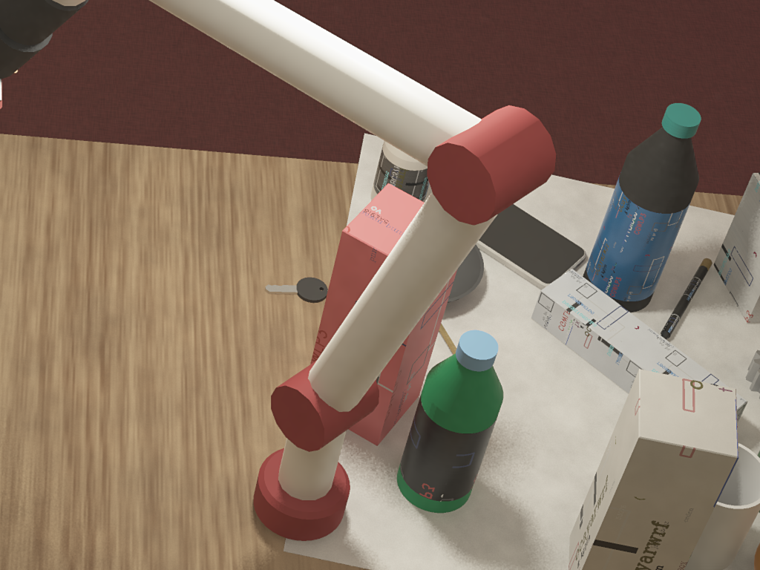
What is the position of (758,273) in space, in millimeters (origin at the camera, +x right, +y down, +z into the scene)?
(337, -10, 1753)

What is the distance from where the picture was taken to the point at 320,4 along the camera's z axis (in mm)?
3369

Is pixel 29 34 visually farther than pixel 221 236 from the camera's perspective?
No

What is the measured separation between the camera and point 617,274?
1.730 metres

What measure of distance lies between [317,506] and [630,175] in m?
0.408

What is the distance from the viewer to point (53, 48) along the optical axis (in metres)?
3.156

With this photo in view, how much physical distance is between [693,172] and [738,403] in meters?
0.199

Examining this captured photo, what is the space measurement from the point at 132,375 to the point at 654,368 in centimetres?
44.0

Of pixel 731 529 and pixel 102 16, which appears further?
pixel 102 16

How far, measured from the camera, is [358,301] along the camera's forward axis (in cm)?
135.0

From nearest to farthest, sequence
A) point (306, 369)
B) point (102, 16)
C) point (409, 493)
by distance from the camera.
point (306, 369) < point (409, 493) < point (102, 16)

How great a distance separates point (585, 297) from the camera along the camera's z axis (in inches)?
67.35

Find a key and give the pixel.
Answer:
[303, 289]

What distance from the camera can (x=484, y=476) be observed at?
5.231 ft

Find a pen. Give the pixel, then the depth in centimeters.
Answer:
[686,298], 177.5 centimeters

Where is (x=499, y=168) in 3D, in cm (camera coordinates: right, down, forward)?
(7.2, -7.0, 118.0)

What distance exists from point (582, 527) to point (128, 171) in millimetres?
541

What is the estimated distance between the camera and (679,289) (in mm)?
1795

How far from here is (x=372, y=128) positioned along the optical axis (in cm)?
124.6
